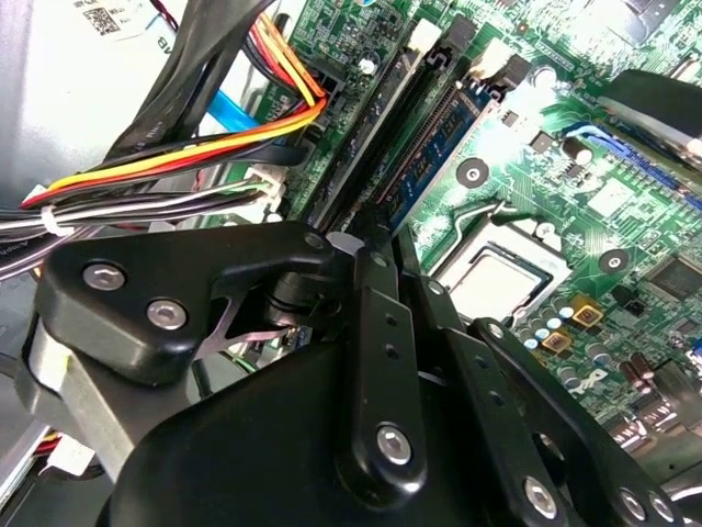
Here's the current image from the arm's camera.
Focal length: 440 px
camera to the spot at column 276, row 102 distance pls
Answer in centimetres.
15.4 centimetres

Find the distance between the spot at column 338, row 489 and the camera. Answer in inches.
2.4 inches

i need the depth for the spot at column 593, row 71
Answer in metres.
0.142 metres

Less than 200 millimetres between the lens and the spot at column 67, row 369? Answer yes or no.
Yes

